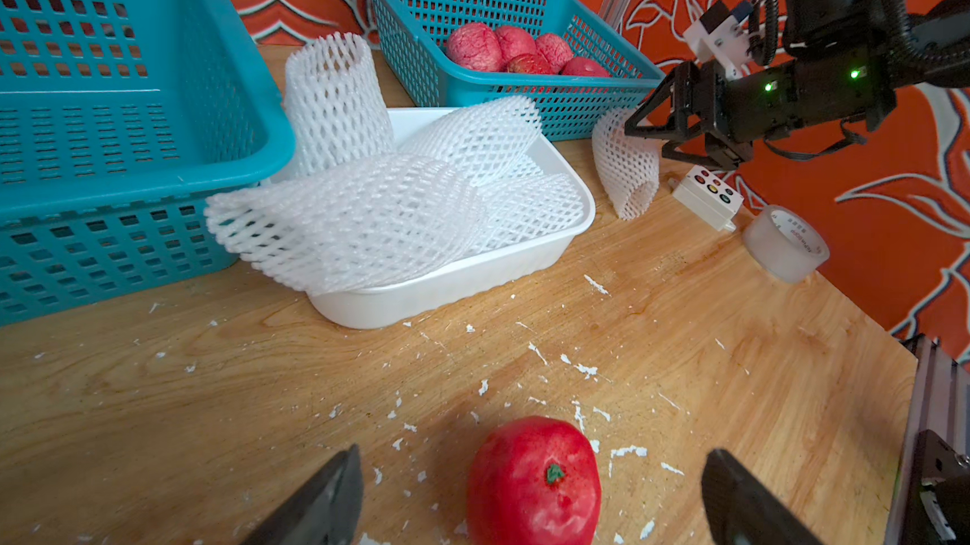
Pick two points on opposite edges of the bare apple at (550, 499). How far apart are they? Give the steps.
True size ≈ 6.5 cm
Edge pixels: (466, 498), (601, 500)
Size in the image = √((601 - 466)² + (500 - 498)²) = 135 px
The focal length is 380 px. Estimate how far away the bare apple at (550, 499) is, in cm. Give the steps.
Distance = focal length × true size / size in the image = 380 × 6.5 / 135 = 18.3 cm
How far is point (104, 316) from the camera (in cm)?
21.5
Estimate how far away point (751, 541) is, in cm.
7.5
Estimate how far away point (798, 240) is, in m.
0.526
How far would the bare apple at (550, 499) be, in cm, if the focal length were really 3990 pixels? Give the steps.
Distance = focal length × true size / size in the image = 3990 × 6.5 / 135 = 192.1 cm
